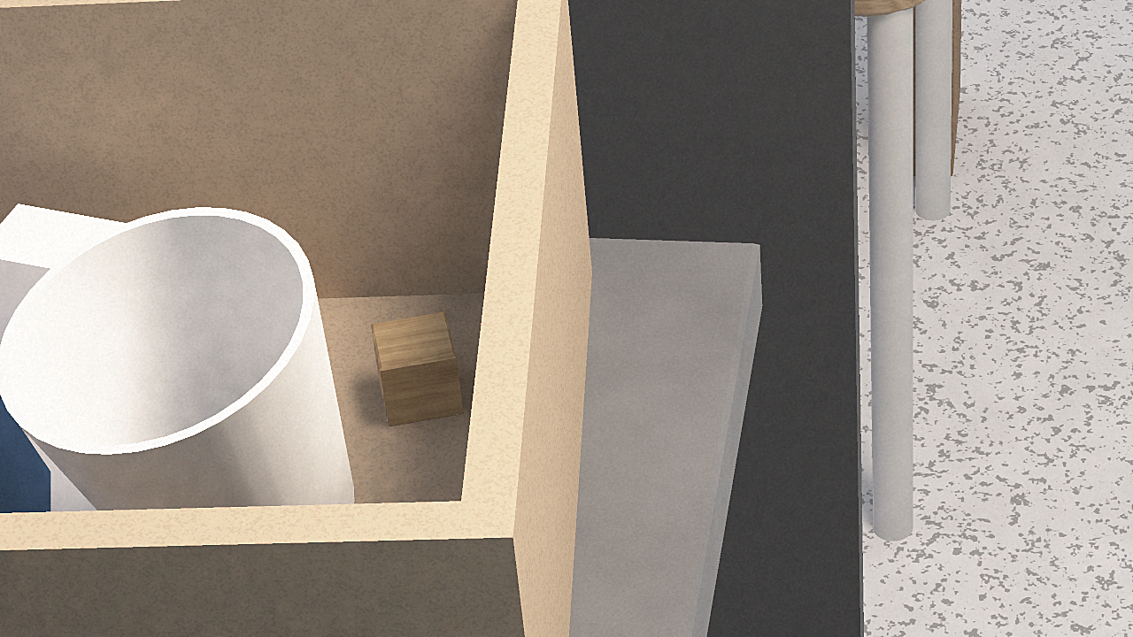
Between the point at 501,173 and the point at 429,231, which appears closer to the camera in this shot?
the point at 501,173

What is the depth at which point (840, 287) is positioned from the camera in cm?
125.8

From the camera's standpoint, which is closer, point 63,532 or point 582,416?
point 63,532

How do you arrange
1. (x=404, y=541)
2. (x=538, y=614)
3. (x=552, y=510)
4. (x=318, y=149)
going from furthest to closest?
(x=318, y=149) > (x=552, y=510) > (x=538, y=614) > (x=404, y=541)

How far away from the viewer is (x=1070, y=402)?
80.84 inches

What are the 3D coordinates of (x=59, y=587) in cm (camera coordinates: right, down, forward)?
(-12.1, 6.4, 66.9)

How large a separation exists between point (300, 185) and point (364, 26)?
6.5cm

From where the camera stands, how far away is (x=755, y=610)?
4.567 ft

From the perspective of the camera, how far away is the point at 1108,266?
2.18 metres

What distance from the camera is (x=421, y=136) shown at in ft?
2.90

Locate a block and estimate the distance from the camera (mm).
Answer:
(417, 369), 858 mm

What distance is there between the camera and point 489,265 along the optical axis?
73.7 centimetres

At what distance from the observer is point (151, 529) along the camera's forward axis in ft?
2.18

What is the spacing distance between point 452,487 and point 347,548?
0.19m

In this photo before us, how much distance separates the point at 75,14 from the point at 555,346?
0.20m

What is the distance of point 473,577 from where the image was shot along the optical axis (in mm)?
661

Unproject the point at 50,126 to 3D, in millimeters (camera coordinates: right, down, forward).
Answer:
(-164, -61, 887)

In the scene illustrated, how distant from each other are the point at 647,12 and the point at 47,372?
48.3cm
